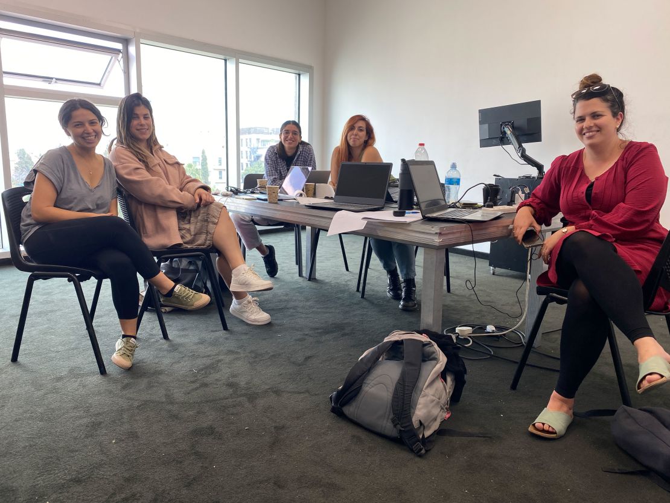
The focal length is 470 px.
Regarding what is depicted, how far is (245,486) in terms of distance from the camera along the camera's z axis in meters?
1.19

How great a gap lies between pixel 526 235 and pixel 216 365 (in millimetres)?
1306

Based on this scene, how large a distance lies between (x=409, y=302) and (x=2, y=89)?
3430 mm

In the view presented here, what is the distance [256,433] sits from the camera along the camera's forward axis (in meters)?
1.42

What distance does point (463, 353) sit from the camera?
2.08m

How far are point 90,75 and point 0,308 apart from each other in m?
2.49

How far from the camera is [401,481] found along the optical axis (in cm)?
122

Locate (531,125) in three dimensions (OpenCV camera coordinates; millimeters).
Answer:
(1401, -900, 3336)

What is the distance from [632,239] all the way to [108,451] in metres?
1.71

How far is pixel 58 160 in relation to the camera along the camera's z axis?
1.90 metres

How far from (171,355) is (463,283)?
217 centimetres

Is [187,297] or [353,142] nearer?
[187,297]

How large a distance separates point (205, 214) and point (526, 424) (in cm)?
164

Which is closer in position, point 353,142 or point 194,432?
point 194,432

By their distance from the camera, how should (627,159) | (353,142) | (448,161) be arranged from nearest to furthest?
(627,159) → (353,142) → (448,161)

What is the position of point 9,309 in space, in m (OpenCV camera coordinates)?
(-1.81, 0.32, 2.60)

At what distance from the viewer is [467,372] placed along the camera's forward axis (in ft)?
6.19

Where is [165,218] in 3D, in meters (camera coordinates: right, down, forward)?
(-0.79, -0.15, 2.18)

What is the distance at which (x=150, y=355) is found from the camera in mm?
1995

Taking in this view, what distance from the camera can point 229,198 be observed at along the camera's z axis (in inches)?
105

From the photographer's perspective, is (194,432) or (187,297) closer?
(194,432)

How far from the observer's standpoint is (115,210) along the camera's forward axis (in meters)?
2.08

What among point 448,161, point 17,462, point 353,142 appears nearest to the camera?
point 17,462
